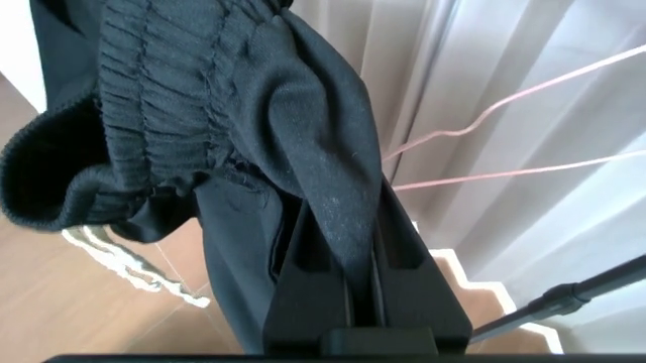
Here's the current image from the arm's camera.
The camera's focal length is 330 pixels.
* **the surface at (329, 21) depth from viewpoint:** 0.918 meters.
* **the surface at (403, 101) distance from viewpoint:** 0.930 meters.
* **3D dist the surface at (511, 322) to the surface at (329, 21):** 0.842 meters.
* **distance camera to the surface at (542, 24):** 0.576 meters.
* **3D distance between the surface at (509, 102) and the surface at (629, 138):** 0.217 meters.
